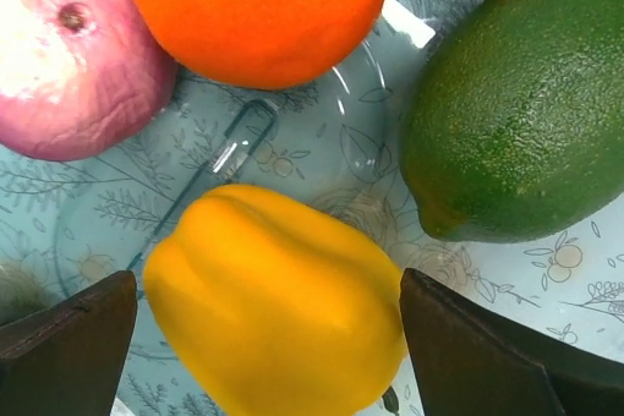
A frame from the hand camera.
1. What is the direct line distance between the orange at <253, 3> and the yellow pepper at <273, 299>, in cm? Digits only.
7.8
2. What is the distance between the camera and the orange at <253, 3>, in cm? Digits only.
11.1
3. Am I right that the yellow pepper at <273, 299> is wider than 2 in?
Yes
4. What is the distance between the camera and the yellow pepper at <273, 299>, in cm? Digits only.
13.8
